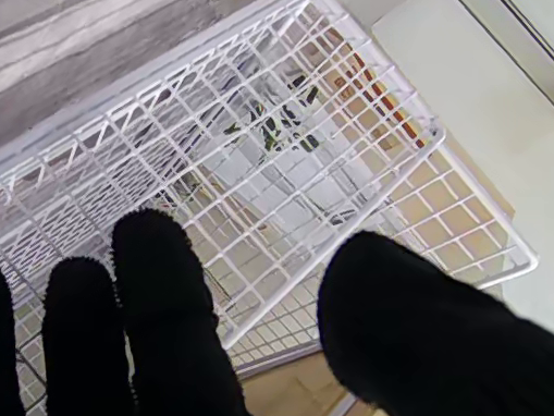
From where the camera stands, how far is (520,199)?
0.793 meters

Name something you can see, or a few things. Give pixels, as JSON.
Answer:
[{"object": "wire mesh", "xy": [225, 159]}]

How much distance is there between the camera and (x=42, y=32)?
0.173 m

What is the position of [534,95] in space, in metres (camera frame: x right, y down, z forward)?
(0.295, -0.128, 0.820)

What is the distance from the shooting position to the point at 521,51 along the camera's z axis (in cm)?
82.8

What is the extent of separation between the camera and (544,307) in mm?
764

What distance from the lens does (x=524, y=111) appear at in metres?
0.816

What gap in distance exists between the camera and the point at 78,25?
0.186 m

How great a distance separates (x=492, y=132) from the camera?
2.651 ft

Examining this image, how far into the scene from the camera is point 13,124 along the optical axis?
0.206 meters
